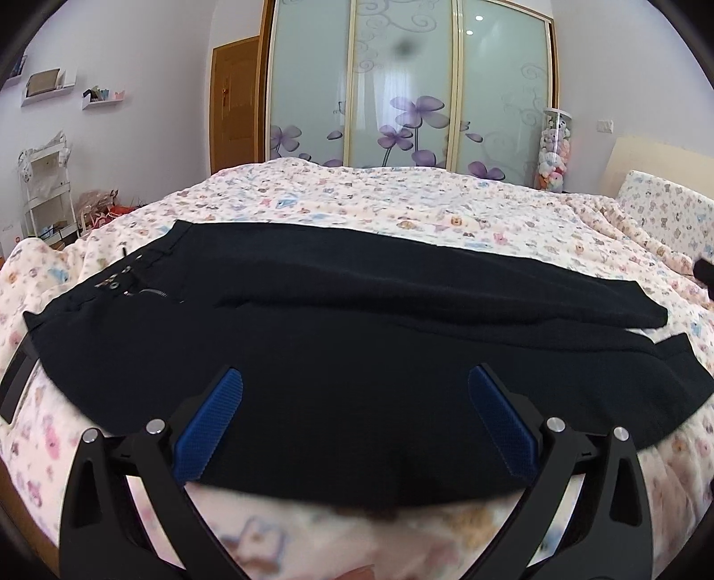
Give me the depth of the point at (x=217, y=122). about 99.4in
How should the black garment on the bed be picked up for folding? Grasp it gently by its edges or corners and lift it slowly so that the fabric does not bunch up.
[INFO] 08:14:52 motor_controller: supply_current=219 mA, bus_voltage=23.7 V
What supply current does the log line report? 219 mA
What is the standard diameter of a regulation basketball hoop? A regulation basketball hoop has an inner diameter of 18 inches, or about 46 centimetres.
Out of the point at (x=587, y=336) and the point at (x=408, y=160), which is closer in? the point at (x=587, y=336)
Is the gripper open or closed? It is open.
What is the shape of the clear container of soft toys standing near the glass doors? It is a tall, upright cylinder.
Give me the depth of the dotted grip texture at pixel (x=210, y=424). about 3.0in
